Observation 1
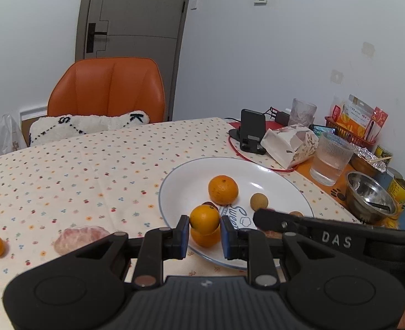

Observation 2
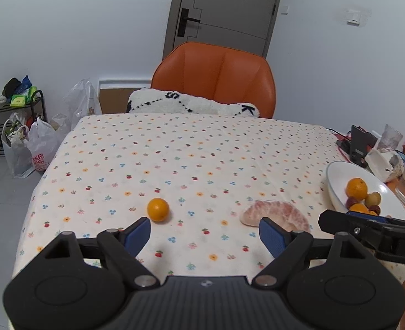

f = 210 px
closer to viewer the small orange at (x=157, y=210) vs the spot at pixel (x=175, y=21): small orange at (x=157, y=210)
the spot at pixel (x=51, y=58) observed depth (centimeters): 112.5
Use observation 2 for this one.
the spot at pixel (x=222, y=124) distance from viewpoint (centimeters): 45.4
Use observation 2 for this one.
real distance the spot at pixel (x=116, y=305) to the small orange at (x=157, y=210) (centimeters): 16.2
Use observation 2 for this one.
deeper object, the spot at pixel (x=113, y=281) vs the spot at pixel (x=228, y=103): spot at pixel (x=228, y=103)
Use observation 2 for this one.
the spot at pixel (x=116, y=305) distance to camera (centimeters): 4.4
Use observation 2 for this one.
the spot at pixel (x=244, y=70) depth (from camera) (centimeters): 74.1
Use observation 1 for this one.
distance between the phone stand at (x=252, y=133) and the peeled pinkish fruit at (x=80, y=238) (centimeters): 41.9
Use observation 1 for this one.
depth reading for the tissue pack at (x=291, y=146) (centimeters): 39.9
